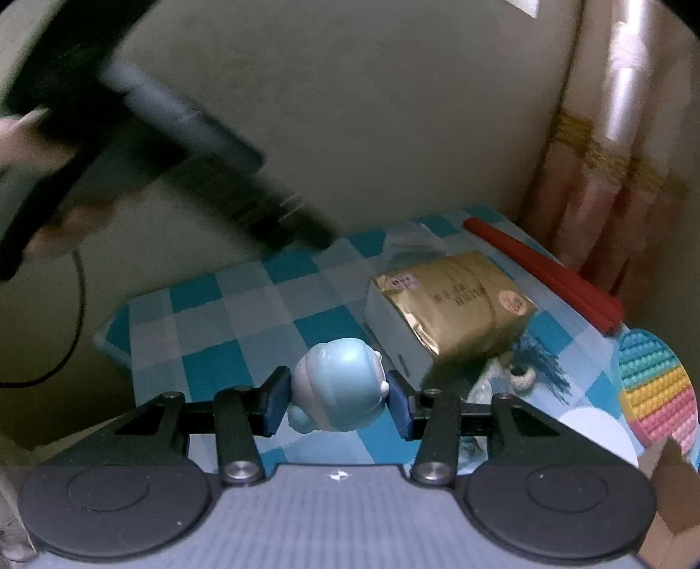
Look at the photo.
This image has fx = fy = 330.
The distance from the camera to the blue checked tablecloth at <219, 315> comes out to 30.4 cm.
The distance from the camera to the pale blue soft toy at <339, 390> comes out to 12.2 cm.
The distance from the camera to the gold packet at <459, 302> comes out to 25.3 cm.
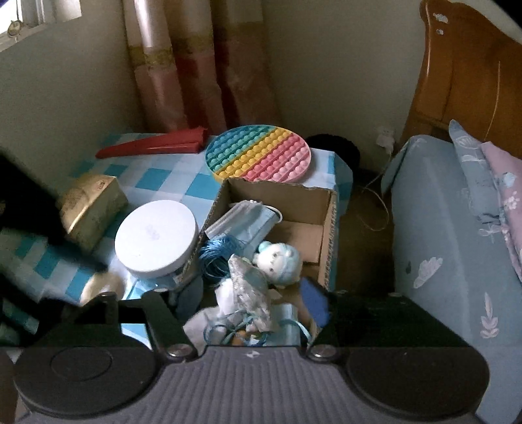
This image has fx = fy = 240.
The distance from the camera to the small plush doll at <280, 263> comes out to 24.0 cm.
